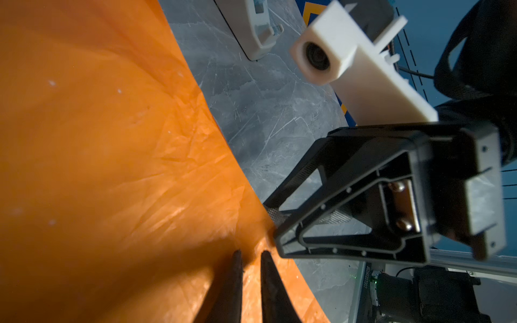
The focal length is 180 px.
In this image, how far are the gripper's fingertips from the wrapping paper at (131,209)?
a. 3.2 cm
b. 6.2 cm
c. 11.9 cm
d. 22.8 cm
b
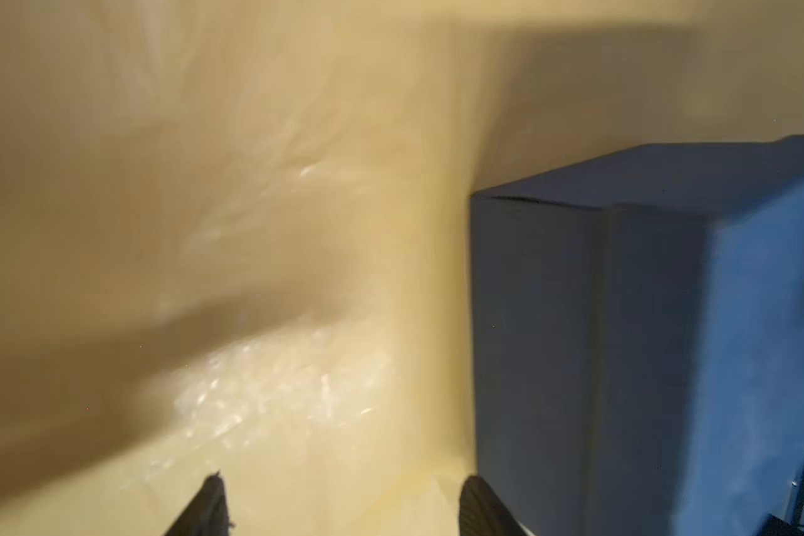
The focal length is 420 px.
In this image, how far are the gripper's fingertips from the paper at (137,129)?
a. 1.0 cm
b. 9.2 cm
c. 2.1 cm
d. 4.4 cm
b
